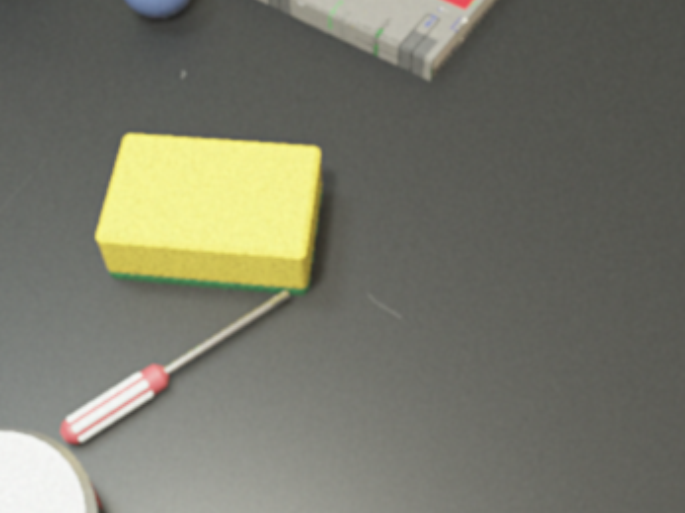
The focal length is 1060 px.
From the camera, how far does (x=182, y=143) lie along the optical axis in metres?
0.496

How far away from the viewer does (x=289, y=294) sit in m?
0.485

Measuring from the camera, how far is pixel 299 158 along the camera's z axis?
0.490 metres

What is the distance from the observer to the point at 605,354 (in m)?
0.476

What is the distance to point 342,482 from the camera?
0.446 m

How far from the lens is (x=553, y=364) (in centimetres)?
47.4

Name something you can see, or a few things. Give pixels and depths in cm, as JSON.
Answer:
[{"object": "sponge", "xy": [212, 214], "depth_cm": 47.4}]

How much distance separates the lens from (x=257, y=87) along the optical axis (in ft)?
1.840
